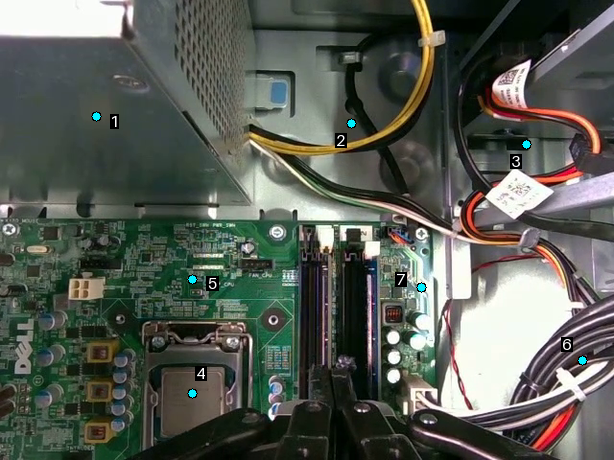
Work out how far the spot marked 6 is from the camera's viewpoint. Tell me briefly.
About 14.1 centimeters from the camera.

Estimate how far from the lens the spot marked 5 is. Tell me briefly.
Around 18.9 centimeters.

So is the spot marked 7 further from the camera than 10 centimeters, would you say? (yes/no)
yes

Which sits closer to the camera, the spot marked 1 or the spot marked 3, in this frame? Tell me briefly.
The spot marked 1 is the nearer one.

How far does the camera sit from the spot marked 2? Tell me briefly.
About 20.8 centimeters.

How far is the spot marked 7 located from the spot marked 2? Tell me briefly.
That's roughly 9.5 centimeters.

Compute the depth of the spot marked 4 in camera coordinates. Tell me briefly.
The camera is 17.9 centimeters from the spot marked 4.

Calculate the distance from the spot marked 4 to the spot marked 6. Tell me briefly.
Approximately 16.5 centimeters.

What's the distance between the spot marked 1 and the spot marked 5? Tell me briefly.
That's roughly 12.0 centimeters.

